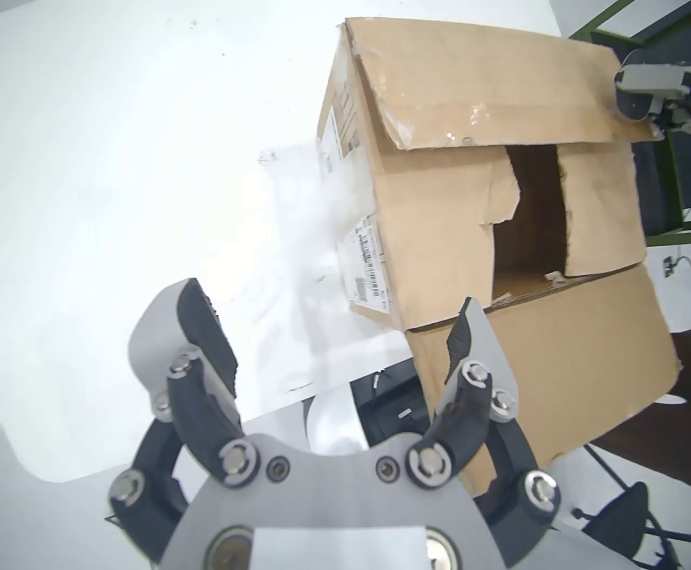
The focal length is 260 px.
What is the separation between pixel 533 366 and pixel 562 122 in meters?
0.219

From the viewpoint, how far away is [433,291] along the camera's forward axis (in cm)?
19.7

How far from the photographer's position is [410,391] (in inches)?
31.10

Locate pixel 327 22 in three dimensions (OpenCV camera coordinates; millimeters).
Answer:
(-11, -359, 327)

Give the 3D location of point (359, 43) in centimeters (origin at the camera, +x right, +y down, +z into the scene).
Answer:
(1.7, -17.1, 17.1)

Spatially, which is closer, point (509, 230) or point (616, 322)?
point (616, 322)

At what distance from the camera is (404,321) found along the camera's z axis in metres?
0.193

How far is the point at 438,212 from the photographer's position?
0.195 m

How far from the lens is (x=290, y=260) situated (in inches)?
13.22

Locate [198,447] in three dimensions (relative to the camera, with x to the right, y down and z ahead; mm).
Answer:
(-35, 40, 63)

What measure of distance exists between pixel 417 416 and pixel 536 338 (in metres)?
0.661

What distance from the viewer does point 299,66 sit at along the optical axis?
324 millimetres

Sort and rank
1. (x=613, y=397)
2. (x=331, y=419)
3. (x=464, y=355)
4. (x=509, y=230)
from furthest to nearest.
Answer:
(x=331, y=419) > (x=509, y=230) > (x=613, y=397) > (x=464, y=355)

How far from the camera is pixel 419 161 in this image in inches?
7.52

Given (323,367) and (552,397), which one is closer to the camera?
(552,397)

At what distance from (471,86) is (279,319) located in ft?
0.999

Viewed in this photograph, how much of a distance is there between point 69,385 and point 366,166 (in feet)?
1.329

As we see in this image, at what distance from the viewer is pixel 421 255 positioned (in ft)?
0.635

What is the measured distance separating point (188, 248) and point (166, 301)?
254 mm

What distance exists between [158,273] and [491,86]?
0.383 metres

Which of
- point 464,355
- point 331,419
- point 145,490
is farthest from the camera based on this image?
point 331,419

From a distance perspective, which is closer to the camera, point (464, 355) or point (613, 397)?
point (464, 355)

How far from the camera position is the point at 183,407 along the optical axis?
0.068 metres
